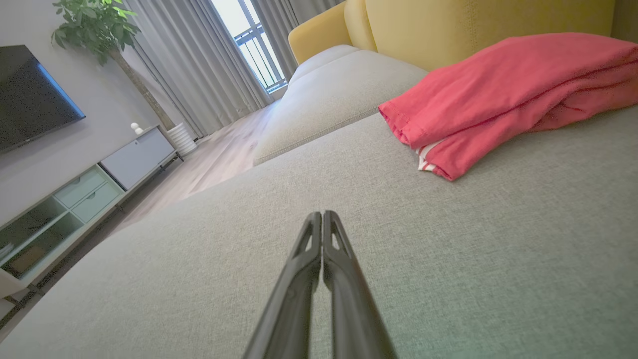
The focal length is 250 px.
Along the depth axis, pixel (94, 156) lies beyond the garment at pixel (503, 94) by 2.1m.
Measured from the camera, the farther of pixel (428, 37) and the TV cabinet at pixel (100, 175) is the TV cabinet at pixel (100, 175).
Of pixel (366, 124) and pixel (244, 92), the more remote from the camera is pixel (244, 92).
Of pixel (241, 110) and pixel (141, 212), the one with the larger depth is pixel (241, 110).
